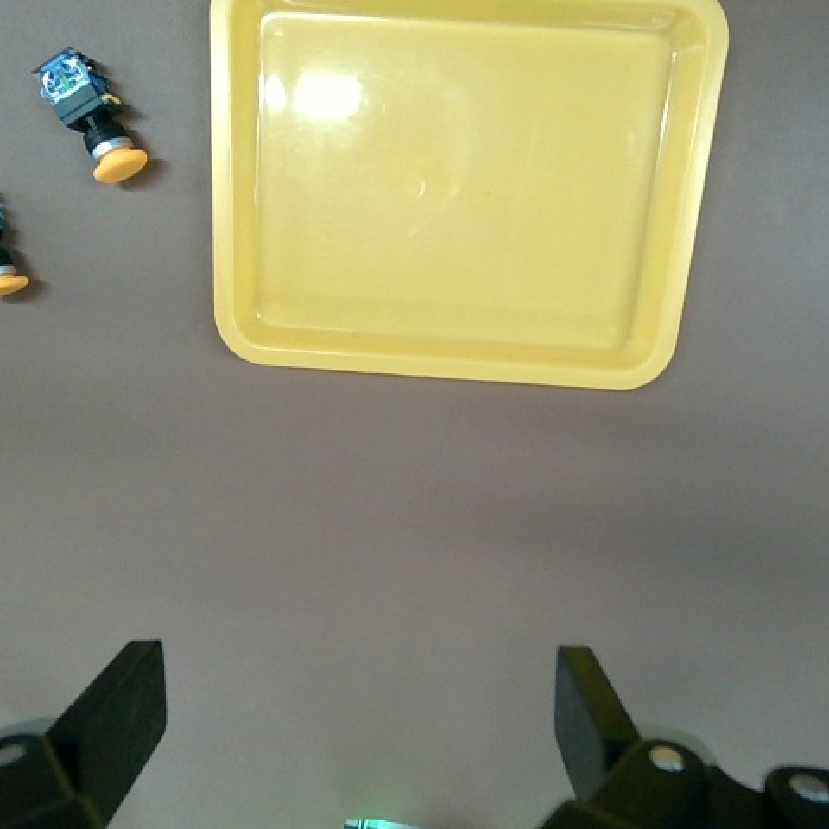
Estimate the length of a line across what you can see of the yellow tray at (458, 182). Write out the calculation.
True size ~ 33.9 cm
Edges: (215, 194), (700, 194)
Size in the image = 700 - 215 = 485 px
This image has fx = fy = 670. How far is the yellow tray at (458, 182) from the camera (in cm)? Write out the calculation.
Depth = focal length * true size / size in the image = 670 * 33.9 / 485 = 46.8 cm
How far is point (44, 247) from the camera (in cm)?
50.3
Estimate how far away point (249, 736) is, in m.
0.61
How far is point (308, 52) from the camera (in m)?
0.46
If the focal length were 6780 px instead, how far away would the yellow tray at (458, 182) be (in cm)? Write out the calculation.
Depth = focal length * true size / size in the image = 6780 * 33.9 / 485 = 473.9 cm
